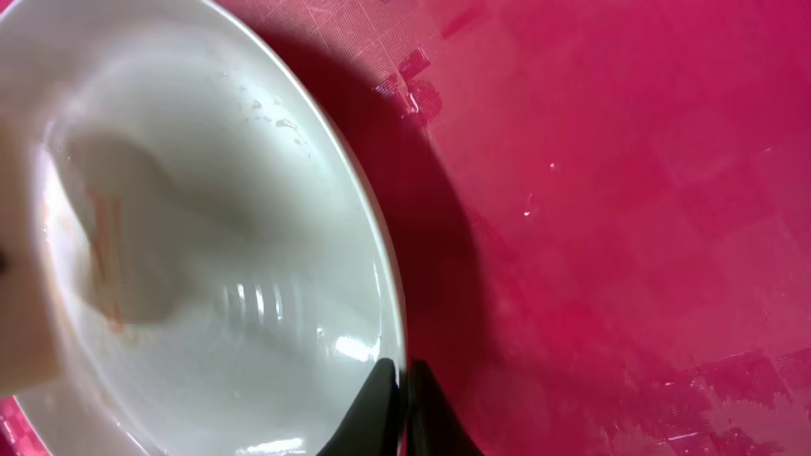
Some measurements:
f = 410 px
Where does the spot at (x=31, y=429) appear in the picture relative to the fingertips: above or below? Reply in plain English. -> In the picture, the spot at (x=31, y=429) is below the fingertips.
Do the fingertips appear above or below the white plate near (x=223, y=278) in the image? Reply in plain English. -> In the image, the fingertips are below the white plate near (x=223, y=278).
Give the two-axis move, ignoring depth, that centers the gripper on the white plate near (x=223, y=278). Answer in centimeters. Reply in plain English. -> 6 cm to the left and 0 cm up, then it's aligned.
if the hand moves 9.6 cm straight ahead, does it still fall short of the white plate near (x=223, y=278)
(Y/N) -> N
